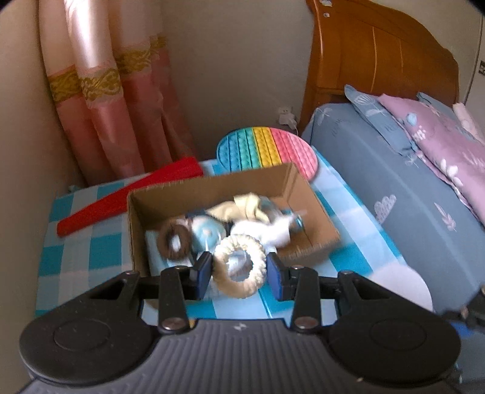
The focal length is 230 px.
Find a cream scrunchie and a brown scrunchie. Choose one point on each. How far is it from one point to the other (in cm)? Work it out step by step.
Cream scrunchie: at (235, 289), depth ≈ 13.9 cm
Brown scrunchie: at (170, 229), depth ≈ 25.4 cm
Gap in the image plane ≈ 8.2 cm
Depth gap = 25.4 - 13.9 = 11.5 cm
Distance = sqrt(gap in the image plane^2 + depth gap^2) = sqrt(8.2^2 + 11.5^2) = 14.1 cm
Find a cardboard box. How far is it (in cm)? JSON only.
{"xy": [154, 204], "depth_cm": 28.8}
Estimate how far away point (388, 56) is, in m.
0.838
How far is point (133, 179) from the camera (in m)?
0.384
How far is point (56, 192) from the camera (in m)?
0.357
